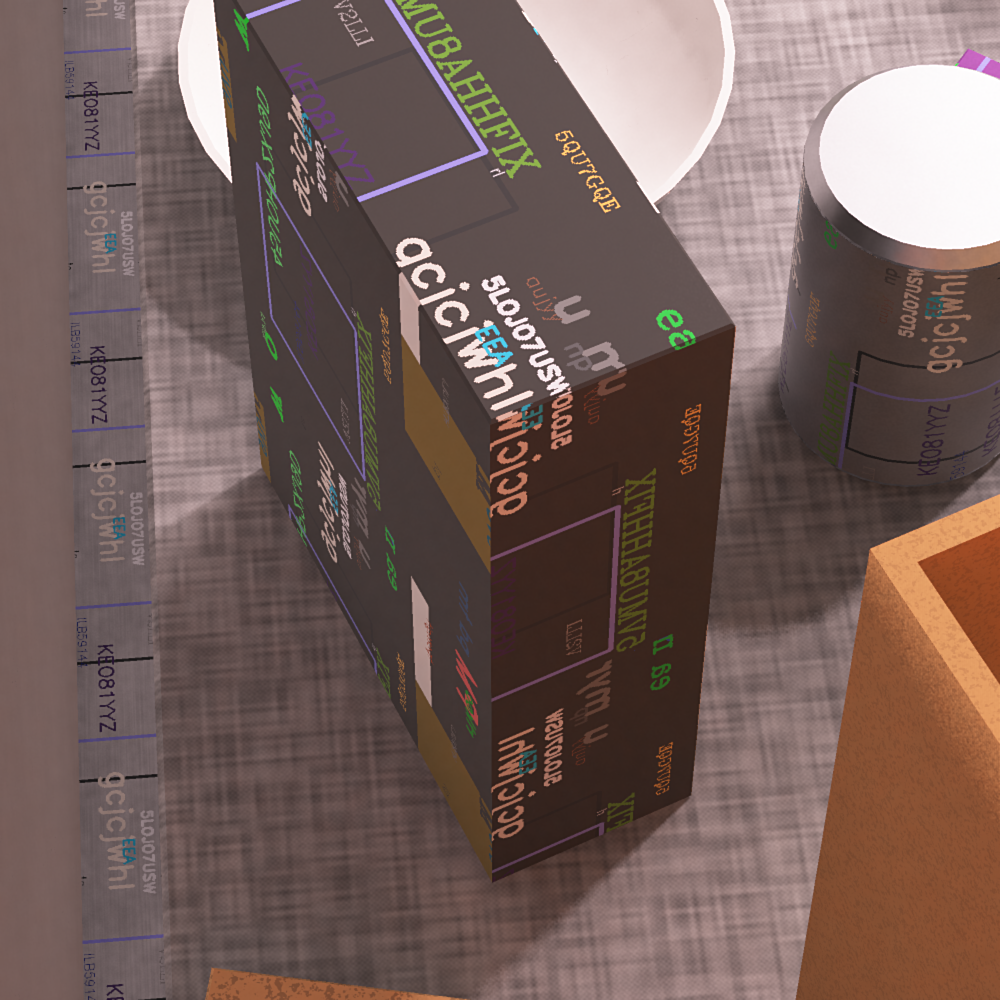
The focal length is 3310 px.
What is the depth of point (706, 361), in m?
0.747
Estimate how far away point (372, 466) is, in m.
0.846
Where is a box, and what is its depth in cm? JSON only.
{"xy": [482, 401], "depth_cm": 72.8}
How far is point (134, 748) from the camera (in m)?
2.018
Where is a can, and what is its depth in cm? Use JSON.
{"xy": [898, 279], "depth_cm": 89.5}
